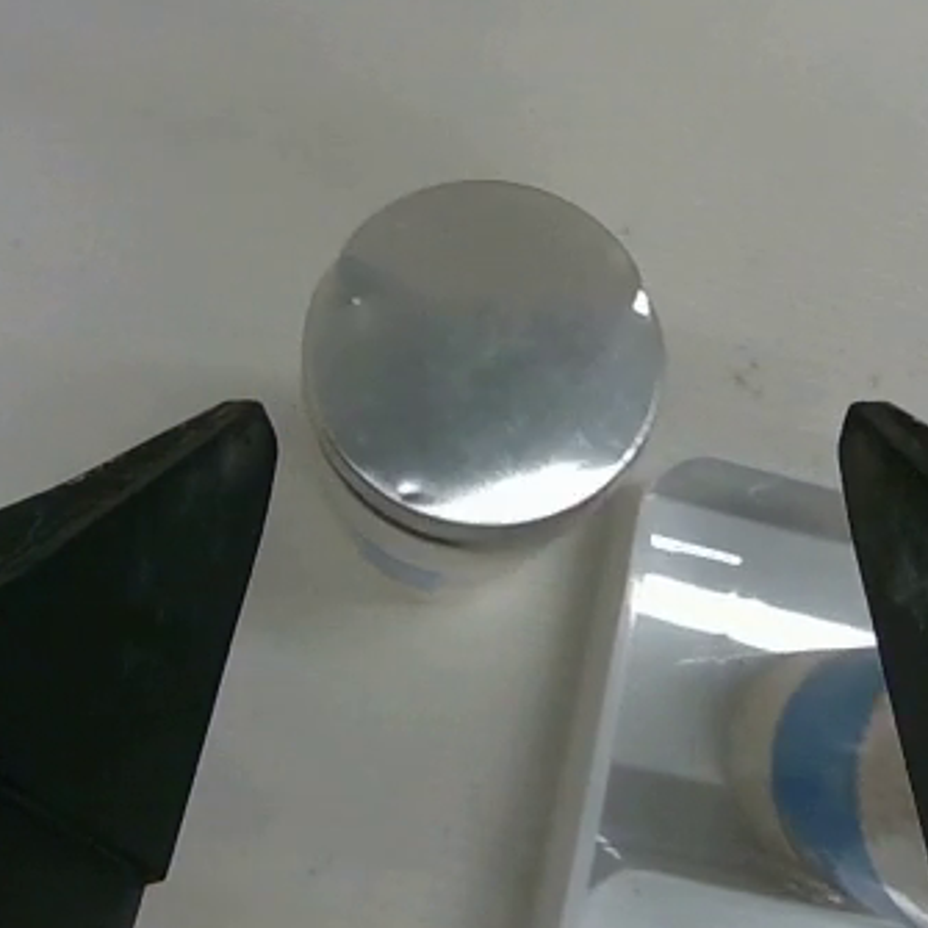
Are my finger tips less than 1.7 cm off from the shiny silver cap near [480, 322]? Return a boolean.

false

